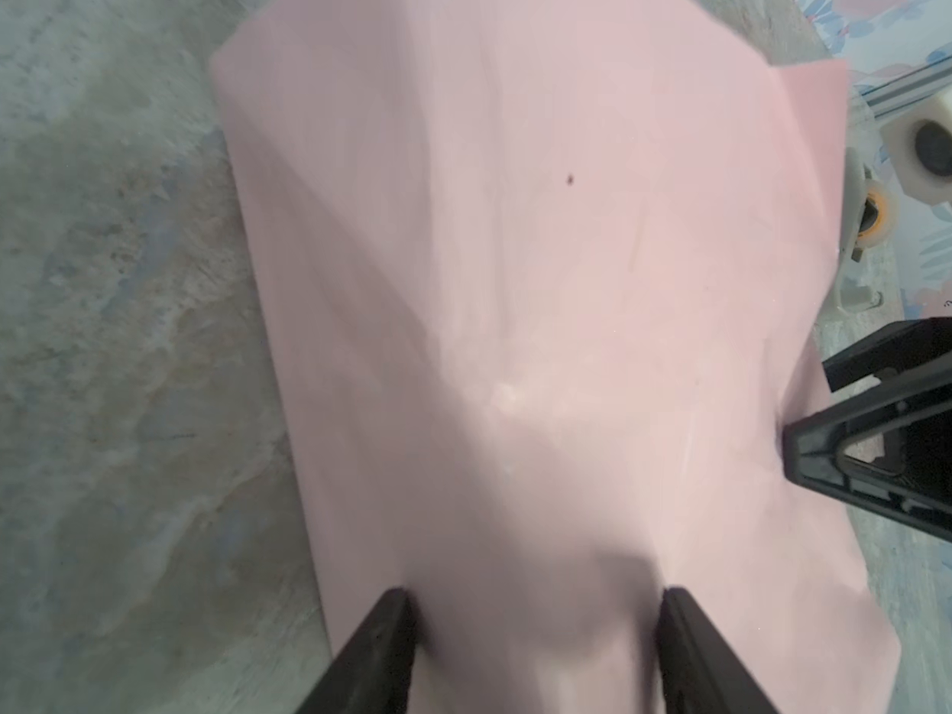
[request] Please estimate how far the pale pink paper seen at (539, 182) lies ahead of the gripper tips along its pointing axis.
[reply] 0.015 meters
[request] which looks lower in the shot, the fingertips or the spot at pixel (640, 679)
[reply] the spot at pixel (640, 679)
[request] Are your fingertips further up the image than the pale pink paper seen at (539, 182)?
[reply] no
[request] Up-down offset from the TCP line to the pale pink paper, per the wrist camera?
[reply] up 0.070 meters
